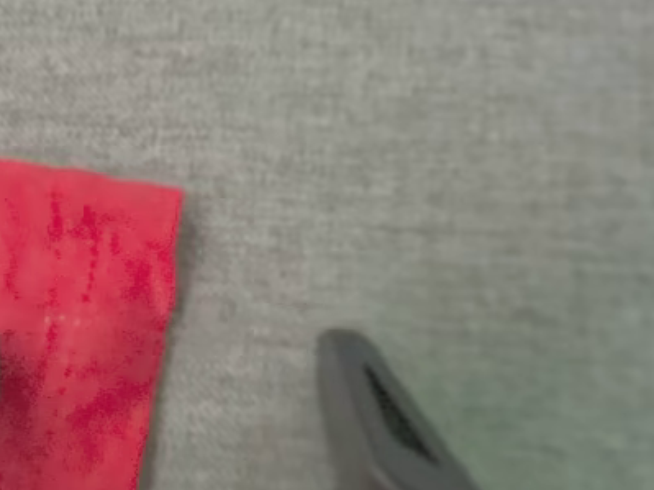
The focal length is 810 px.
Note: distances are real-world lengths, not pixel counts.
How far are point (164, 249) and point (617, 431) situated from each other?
2.49 inches

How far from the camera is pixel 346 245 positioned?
0.115 m

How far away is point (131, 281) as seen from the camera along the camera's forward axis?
4.30 inches

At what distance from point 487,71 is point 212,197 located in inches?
1.72

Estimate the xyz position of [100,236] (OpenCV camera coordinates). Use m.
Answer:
(-0.032, -0.001, 0.111)

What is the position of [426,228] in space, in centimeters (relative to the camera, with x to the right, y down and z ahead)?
(1.3, -0.2, 11.7)

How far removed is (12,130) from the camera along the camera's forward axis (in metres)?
0.118

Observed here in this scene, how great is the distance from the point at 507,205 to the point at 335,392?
39mm

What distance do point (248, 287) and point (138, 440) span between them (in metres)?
0.026

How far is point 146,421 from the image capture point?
0.342 ft

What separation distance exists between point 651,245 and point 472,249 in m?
0.023

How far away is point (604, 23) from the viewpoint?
12.9cm

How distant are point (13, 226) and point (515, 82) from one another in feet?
0.246

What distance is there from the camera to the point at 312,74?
12.4 cm

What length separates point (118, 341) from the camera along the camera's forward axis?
0.107m

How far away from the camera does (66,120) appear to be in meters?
0.119

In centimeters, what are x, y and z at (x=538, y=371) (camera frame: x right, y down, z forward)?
(2.7, 1.7, 11.2)

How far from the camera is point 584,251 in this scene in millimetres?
118
